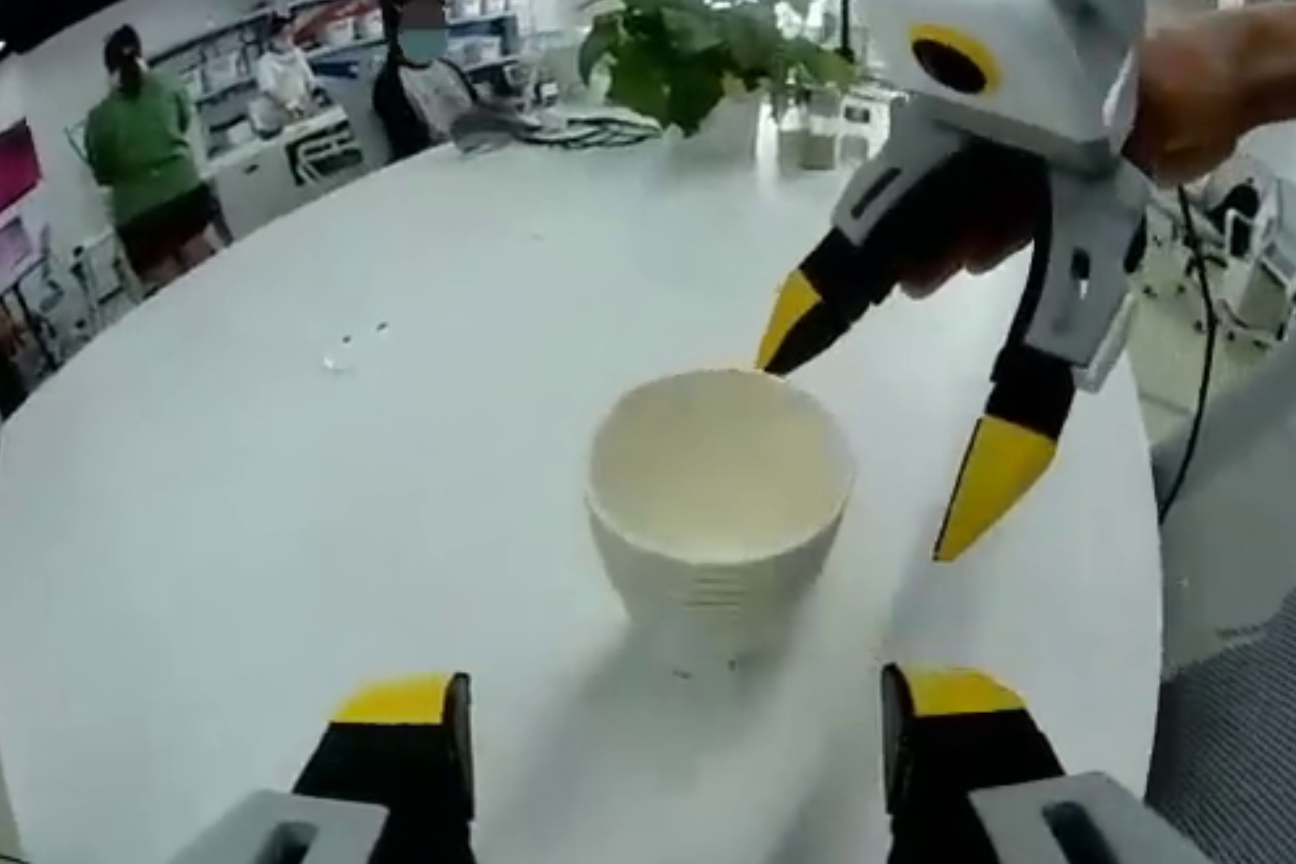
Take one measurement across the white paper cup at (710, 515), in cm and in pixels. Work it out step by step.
Actual span ≈ 7.1 cm
Endpoints: (599, 552), (853, 468)
Apparent span = sqrt((853 - 599)^2 + (552 - 468)^2) = 268 px
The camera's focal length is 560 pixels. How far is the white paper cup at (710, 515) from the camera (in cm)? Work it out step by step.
Depth = focal length * actual span / apparent span = 560 * 7.1 / 268 = 14.8 cm
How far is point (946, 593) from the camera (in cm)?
23.3
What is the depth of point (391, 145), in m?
1.498
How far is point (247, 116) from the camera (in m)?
3.054
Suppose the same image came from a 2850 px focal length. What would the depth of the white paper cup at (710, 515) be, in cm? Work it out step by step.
Depth = focal length * actual span / apparent span = 2850 * 7.1 / 268 = 75.5 cm
